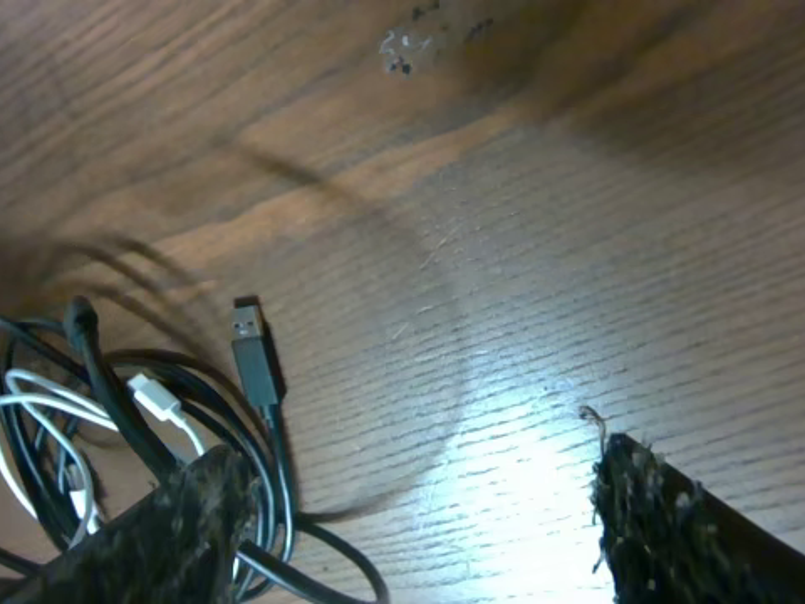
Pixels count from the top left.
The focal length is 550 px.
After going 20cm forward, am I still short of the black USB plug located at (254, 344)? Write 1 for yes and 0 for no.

0

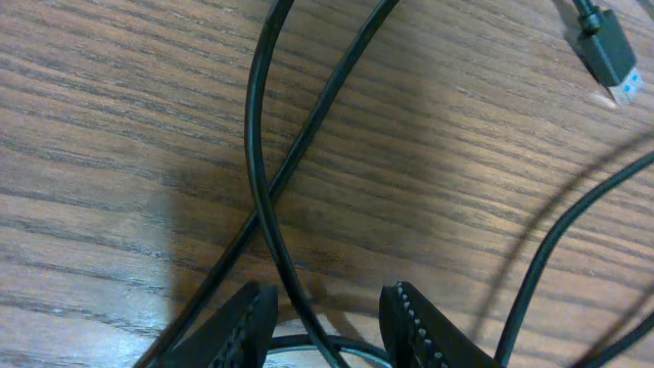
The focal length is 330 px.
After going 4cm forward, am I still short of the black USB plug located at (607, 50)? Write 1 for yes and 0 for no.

1

